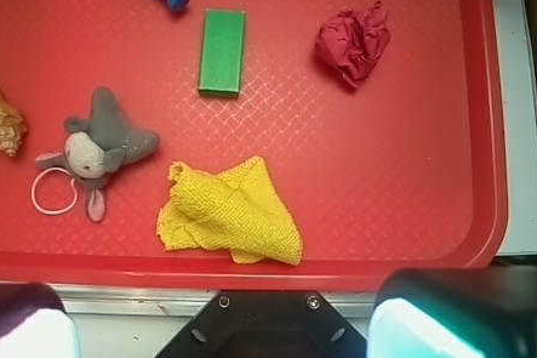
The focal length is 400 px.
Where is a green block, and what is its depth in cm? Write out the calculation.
Location: (222, 51)
Edges: (219, 94), (225, 10)
Size in the image = sqrt((225 - 219)^2 + (94 - 10)^2) = 84 px
Physical size ≈ 6.3 cm
Distance from the camera = focal length * physical size / size in the image = 400 * 6.3 / 84 = 30.0 cm
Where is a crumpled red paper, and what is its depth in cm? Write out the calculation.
Location: (354, 44)
Edges: (330, 67), (383, 7)
Size in the image = sqrt((383 - 330)^2 + (67 - 7)^2) = 80 px
Physical size ≈ 5.1 cm
Distance from the camera = focal length * physical size / size in the image = 400 * 5.1 / 80 = 25.5 cm
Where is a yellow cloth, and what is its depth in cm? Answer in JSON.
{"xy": [230, 209], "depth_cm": 25.0}
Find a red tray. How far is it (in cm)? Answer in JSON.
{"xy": [447, 220], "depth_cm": 28.5}
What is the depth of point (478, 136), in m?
0.29
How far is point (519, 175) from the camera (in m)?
0.29
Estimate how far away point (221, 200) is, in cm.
25.0
